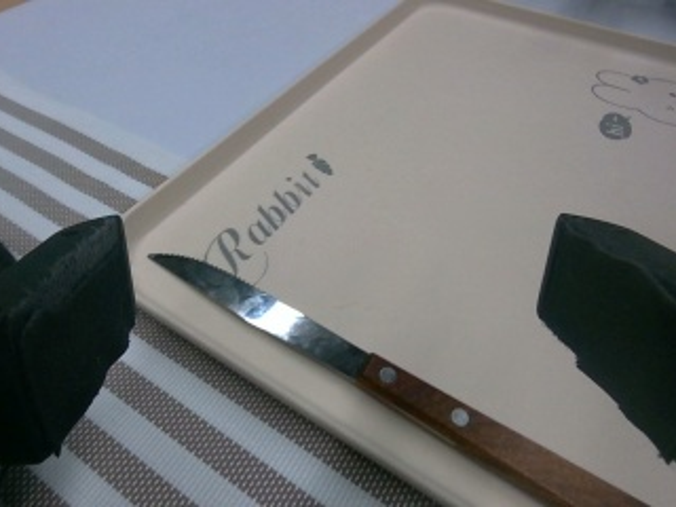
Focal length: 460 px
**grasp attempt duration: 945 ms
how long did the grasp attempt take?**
The grasp attempt took 945 ms.

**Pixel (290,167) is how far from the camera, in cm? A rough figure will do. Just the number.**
25

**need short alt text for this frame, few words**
Serrated knife on a cream rabbit-themed tray

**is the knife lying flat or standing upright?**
The knife is lying flat.

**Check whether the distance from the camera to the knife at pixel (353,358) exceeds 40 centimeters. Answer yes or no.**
no

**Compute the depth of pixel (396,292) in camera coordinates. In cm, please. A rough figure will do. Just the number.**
20

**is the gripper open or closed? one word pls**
Open

